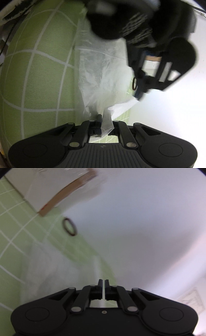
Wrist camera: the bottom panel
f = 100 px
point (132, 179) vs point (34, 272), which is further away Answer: point (132, 179)
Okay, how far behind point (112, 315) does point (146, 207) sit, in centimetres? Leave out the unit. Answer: 31.0
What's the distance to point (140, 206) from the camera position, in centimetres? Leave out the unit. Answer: 35.7
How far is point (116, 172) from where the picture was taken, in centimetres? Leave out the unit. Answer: 24.3
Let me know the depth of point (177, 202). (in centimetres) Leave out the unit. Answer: 33.1
